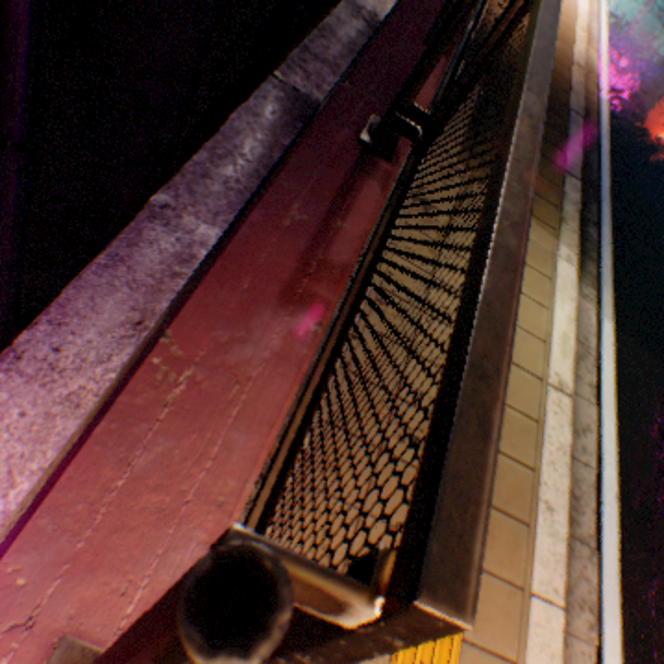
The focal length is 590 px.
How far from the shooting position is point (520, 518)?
3.47 meters

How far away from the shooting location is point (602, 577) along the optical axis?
147 inches

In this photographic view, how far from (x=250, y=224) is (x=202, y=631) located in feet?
6.69

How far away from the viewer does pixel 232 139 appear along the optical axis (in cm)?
370

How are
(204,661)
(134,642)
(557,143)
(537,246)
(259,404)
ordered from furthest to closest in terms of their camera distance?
(557,143)
(537,246)
(259,404)
(134,642)
(204,661)

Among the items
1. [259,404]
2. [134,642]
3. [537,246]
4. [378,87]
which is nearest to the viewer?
[134,642]

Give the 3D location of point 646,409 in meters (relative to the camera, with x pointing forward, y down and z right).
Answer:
(4.69, 0.64, 2.60)

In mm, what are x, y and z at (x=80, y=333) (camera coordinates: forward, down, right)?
(2776, -19, -1057)

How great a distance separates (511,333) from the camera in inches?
33.2

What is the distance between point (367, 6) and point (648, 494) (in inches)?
190

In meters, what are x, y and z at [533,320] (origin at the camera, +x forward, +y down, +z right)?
(4.35, -0.09, 1.54)

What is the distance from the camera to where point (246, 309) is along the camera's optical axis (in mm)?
2214

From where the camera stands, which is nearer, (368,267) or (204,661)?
(204,661)

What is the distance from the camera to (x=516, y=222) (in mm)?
986

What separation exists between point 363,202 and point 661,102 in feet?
27.9

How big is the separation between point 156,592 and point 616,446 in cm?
369

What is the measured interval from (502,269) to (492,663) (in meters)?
2.74

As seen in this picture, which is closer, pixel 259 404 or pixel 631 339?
pixel 259 404

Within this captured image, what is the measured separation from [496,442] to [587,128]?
7.41 m

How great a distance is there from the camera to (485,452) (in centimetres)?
72

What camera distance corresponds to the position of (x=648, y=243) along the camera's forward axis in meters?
6.09

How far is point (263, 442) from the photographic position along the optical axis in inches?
78.9
